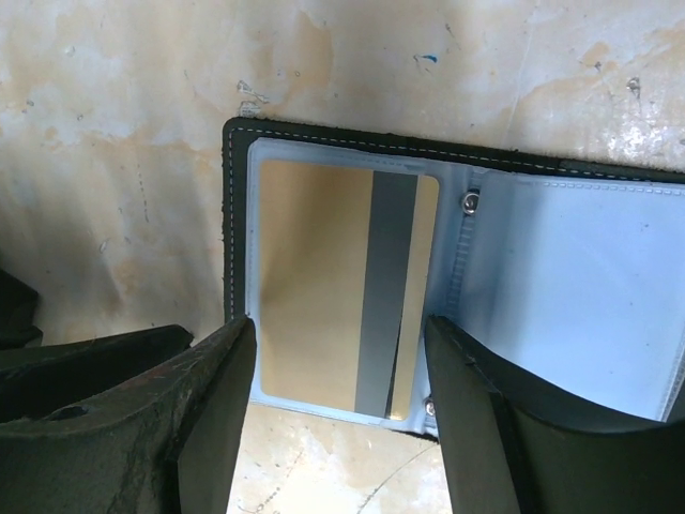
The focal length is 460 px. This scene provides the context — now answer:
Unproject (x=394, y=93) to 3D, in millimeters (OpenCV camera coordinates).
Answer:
(15, -48, 135)

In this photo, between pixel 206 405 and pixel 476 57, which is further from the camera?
pixel 476 57

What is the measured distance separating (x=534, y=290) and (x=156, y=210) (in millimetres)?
133

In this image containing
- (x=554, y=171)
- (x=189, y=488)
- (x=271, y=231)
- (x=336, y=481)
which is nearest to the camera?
(x=189, y=488)

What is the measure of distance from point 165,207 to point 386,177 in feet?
0.284

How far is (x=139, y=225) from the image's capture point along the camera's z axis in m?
0.177

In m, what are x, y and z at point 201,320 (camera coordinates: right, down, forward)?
(-0.055, 0.025, 0.183)

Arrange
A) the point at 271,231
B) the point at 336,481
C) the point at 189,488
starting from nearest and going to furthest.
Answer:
1. the point at 189,488
2. the point at 271,231
3. the point at 336,481

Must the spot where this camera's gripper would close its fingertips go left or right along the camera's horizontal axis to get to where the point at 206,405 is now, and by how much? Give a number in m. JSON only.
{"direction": "left", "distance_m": 0.029}

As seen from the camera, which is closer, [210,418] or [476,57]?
[210,418]

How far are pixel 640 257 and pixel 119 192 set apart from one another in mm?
173

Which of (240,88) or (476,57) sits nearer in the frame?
(476,57)

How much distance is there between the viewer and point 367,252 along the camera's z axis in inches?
5.54

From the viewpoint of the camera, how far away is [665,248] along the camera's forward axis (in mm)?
117

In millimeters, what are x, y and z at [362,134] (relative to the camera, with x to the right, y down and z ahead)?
(6, -37, 139)

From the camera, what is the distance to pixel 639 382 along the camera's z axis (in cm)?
13.0

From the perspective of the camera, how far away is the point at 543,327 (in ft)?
0.437

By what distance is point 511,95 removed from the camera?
0.413 feet

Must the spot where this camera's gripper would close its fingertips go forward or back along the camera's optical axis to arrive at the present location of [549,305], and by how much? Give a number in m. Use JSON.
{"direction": "back", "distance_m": 0.018}

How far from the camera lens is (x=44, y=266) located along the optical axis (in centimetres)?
19.9

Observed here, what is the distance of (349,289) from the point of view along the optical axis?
146 mm

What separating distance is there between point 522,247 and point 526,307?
18 millimetres

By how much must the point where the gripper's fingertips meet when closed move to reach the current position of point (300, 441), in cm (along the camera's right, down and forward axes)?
(-1.7, 5.4, 4.0)

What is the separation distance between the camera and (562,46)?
0.118 m

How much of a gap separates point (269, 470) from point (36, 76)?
0.587 ft

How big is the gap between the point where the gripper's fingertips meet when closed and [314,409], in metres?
0.039

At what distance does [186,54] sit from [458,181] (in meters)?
0.096
